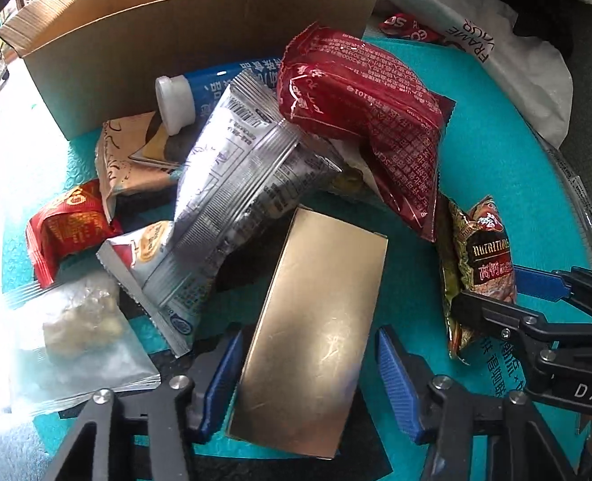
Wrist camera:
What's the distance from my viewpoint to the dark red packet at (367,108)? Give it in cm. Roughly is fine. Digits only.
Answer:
10
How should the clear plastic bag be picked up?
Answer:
Pinch it gently by a loose edge so that the contents aren't crushed.
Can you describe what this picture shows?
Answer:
Black gripper fingers are around a plain gold-brown box, with assorted shiny packets and an open cardboard box nearby on a teal surface.
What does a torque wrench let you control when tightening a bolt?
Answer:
The amount of torque applied
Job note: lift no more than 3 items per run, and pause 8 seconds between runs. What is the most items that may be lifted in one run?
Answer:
3 items
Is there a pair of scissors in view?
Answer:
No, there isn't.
